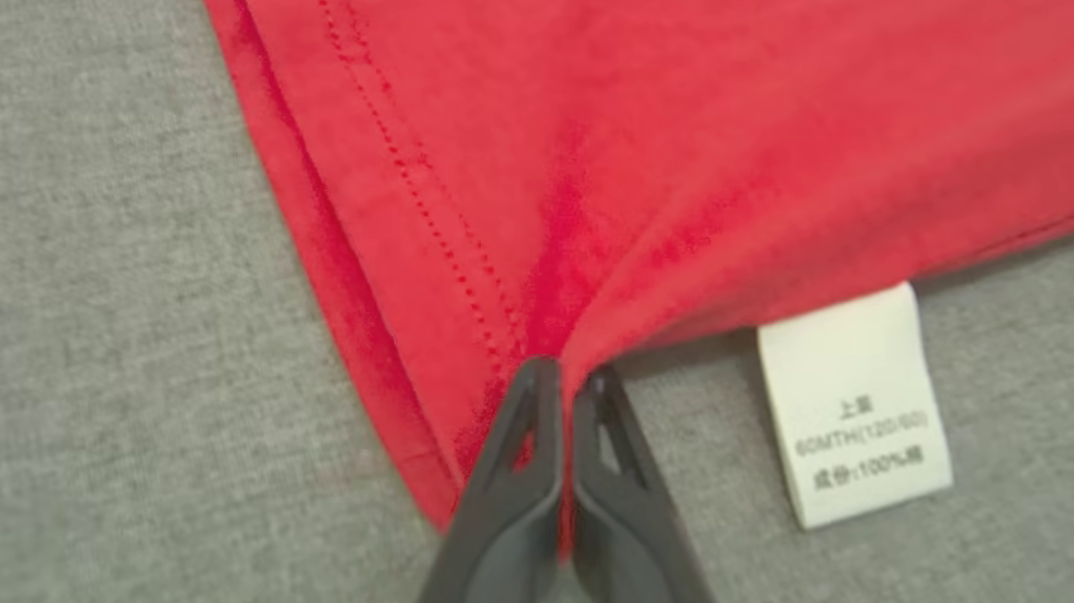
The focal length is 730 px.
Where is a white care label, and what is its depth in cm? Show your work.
Position in the image: (853, 426)
Edges: (832, 306), (877, 509)
Size in the image = sqrt((877 - 832)^2 + (509 - 306)^2) = 208 px
Real size ≈ 3.1 cm
Depth = focal length * real size / size in the image = 730 * 3.1 / 208 = 10.9 cm
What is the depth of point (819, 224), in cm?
11.0
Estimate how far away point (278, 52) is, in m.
0.127
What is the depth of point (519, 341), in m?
0.107
